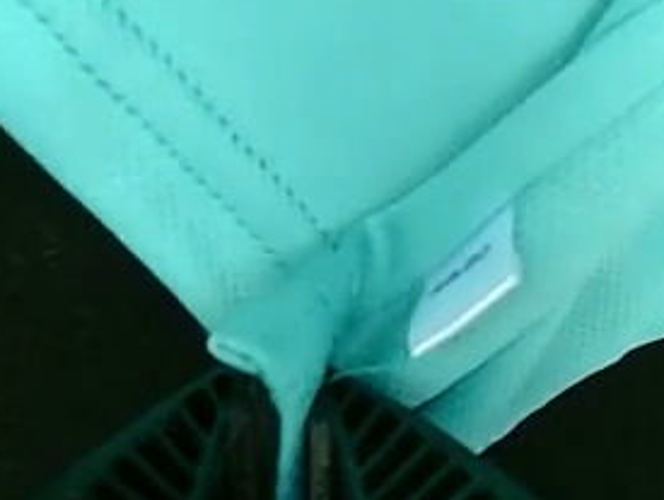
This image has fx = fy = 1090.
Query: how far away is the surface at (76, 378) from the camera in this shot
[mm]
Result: 190 mm
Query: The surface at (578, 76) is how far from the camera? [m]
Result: 0.139 m
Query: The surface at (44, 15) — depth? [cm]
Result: 14.3 cm
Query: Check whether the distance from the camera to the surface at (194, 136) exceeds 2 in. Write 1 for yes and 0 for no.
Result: 1
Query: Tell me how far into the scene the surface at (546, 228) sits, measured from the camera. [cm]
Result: 14.3 cm
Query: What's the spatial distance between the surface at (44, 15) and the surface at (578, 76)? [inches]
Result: 2.7 in
